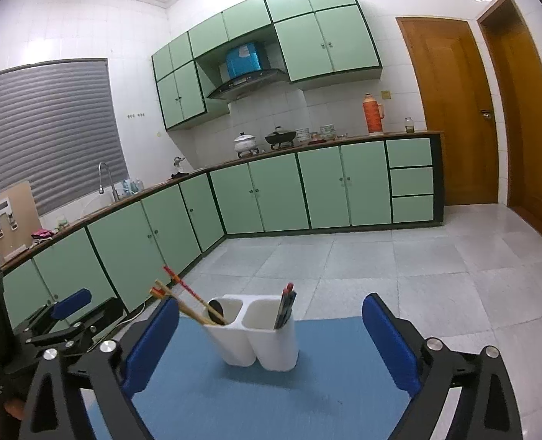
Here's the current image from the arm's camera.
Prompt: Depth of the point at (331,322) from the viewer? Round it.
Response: It's 17 in away.

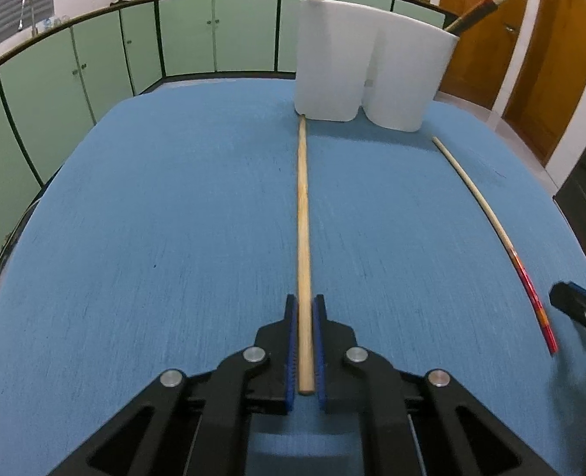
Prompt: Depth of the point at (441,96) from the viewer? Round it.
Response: It's 73 in away.

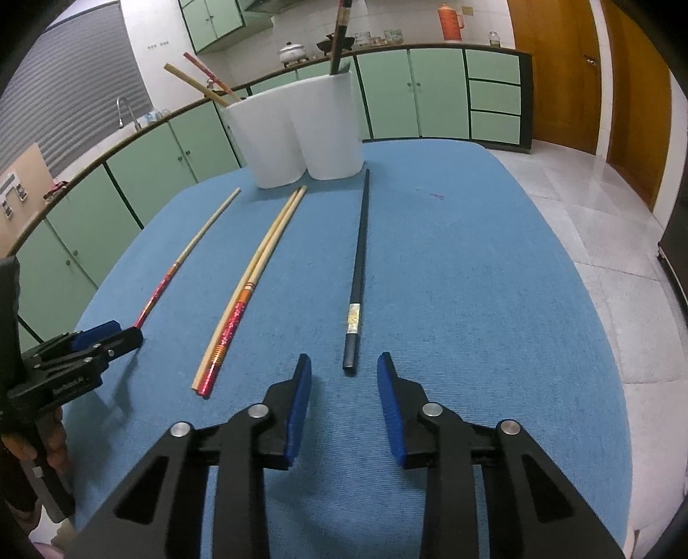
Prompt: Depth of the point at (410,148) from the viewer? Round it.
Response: It's 12 in away.

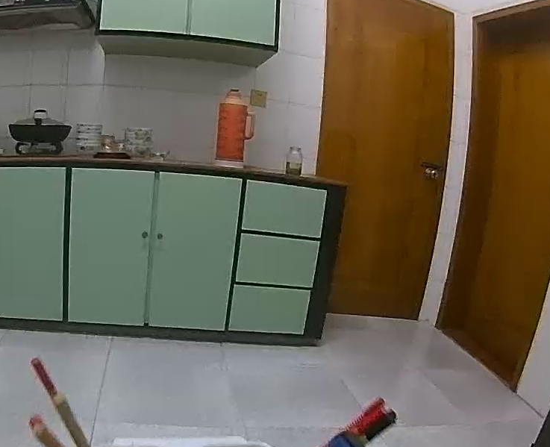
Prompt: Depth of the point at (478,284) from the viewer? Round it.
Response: It's 106 in away.

